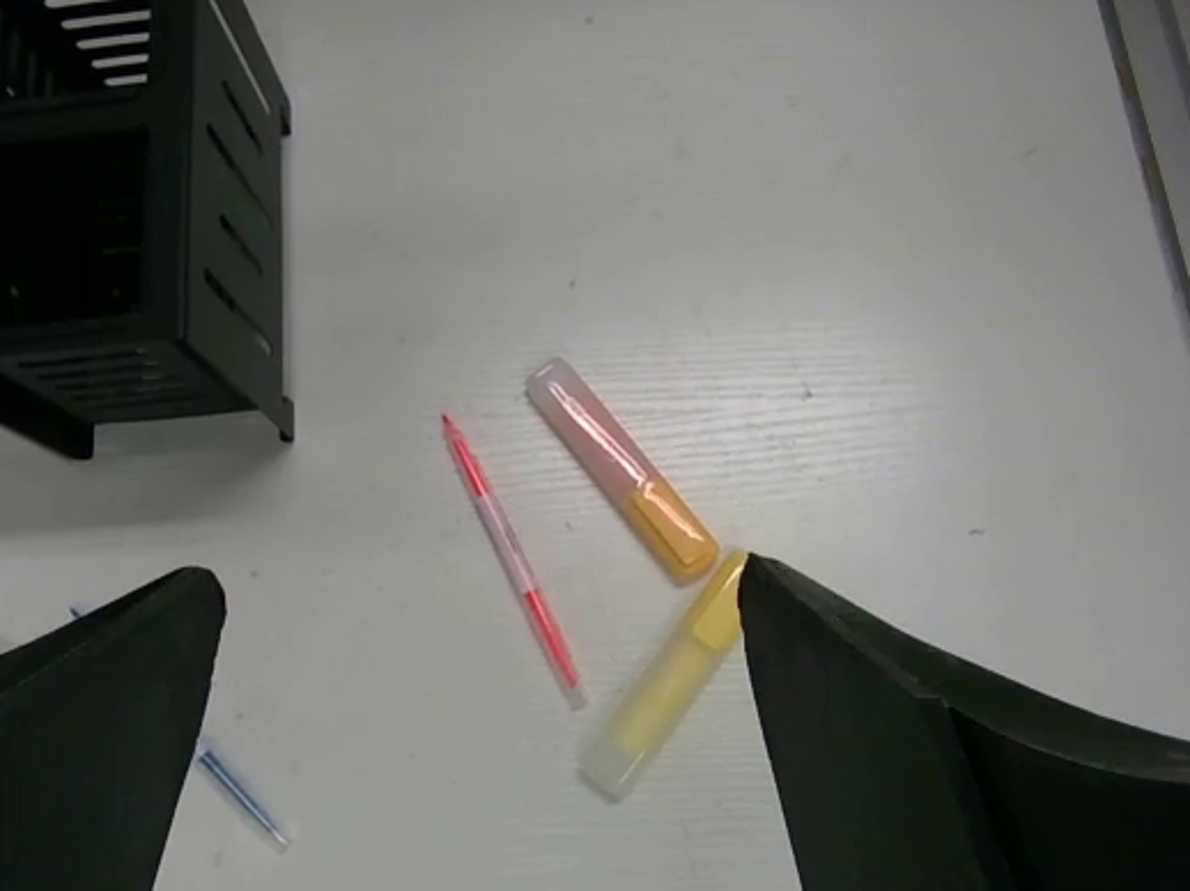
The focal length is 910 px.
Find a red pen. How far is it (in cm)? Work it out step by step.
Pixel: (511, 561)
Edge pixels: (444, 414), (580, 700)
Apparent size = √((580 - 444)² + (700 - 414)²) = 317 px
Physical size ≈ 14.4 cm
Distance = focal length · physical size / apparent size = 910 · 14.4 / 317 = 41.3 cm
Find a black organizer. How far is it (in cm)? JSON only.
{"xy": [93, 207], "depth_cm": 37.6}
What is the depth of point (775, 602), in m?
0.131
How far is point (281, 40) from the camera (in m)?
0.491
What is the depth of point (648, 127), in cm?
46.6
